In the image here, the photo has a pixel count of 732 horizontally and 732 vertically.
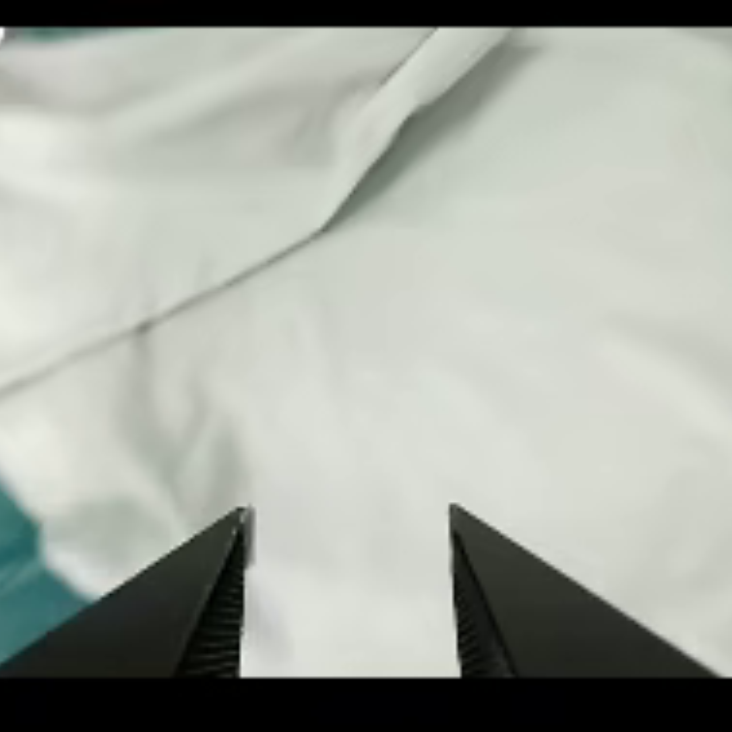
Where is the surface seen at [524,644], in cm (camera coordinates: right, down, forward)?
(2.1, 3.6, 11.6)

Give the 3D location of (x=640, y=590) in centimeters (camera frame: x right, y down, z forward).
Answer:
(10.7, 8.8, 35.3)

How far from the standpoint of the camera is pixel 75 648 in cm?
10.8

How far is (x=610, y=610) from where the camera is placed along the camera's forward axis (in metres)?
0.123

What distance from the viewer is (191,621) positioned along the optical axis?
0.122 metres

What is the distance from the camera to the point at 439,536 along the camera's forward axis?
0.387 metres

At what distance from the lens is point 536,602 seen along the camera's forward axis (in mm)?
123

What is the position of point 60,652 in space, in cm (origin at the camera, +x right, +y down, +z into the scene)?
(-3.8, 3.6, 10.7)

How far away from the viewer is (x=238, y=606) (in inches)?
5.93

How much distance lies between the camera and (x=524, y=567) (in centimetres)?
13.7

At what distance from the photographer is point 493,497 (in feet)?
1.232

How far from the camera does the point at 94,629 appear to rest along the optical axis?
0.374 feet
